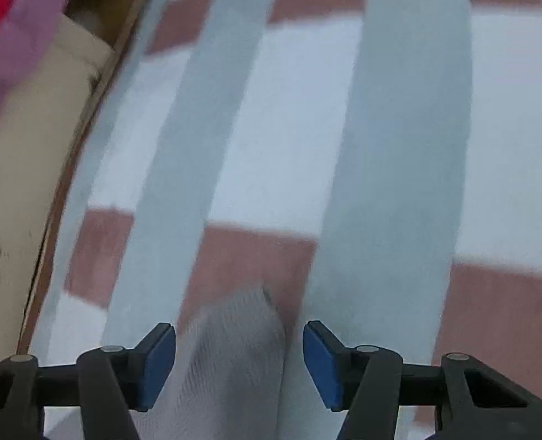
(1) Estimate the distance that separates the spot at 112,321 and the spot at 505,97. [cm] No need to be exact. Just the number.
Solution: 26
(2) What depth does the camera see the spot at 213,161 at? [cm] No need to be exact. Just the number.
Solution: 25
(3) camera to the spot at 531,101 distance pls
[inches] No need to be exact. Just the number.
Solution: 6
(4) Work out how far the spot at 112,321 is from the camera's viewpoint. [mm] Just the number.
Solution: 251
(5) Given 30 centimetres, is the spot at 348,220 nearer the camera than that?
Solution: yes
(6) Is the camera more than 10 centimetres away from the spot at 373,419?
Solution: no
